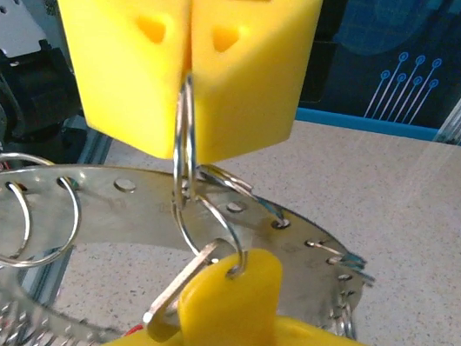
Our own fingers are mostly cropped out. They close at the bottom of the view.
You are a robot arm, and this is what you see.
Question: How much should the claw move across and up or down to aim at the yellow key at [229, 320]? Use a full sentence.
Answer: To point right at the yellow key at [229, 320], I need to shift 0.0 cm left and 1.8 cm up.

